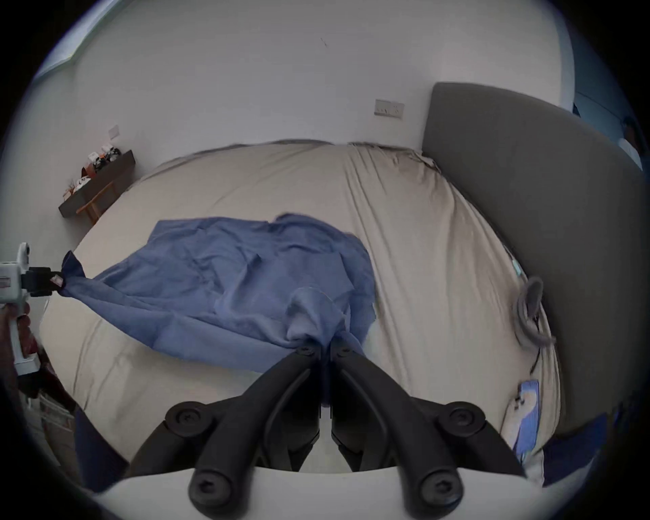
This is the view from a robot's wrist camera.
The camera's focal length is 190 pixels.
[request] how far away is the surface at (171,146) from the surface at (174,210)
Roughly is fine. Answer in a sentence.
[reply] The real-world distance between the surface at (174,210) and the surface at (171,146) is approximately 115 cm.
[request] Give the depth of the surface at (384,358) relative to the camera. Roughly is fine. Answer in a sentence.
[reply] The surface at (384,358) has a depth from the camera of 26 cm.
[request] How far from the camera would you say the surface at (434,394) is? Roughly is fine. Answer in a sentence.
[reply] The surface at (434,394) is at a depth of 22 cm.
[request] How far from the camera would you say the surface at (171,146) is? Roughly is fine. Answer in a sentence.
[reply] The range from the camera to the surface at (171,146) is 104 cm.
[request] Which has the larger depth value, the surface at (174,210) or the surface at (209,251)? Answer in a sentence.
[reply] Checking the surface at (174,210) against the surface at (209,251), the farther from the camera turns out to be the surface at (174,210).
[request] What's the distance to the surface at (258,154) from the camera position? Roughly is fine. Answer in a sentence.
[reply] The z-distance from the camera to the surface at (258,154) is 86 cm.
[request] What distance separates the surface at (384,358) from the surface at (434,394)? Roughly is fine. Answer in a sentence.
[reply] The distance separating the surface at (384,358) and the surface at (434,394) is roughly 10 cm.
[request] Find the depth of the surface at (217,208). Roughly is fine. Answer in a sentence.
[reply] From the viewpoint of this photo, the surface at (217,208) is 52 cm away.
